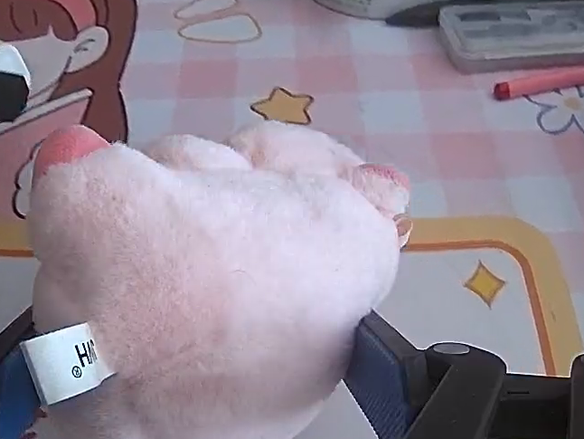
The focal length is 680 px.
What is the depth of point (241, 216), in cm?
11.7
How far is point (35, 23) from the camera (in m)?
0.349
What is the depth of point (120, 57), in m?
0.317
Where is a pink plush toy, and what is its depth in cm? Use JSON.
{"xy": [223, 274], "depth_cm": 11.2}
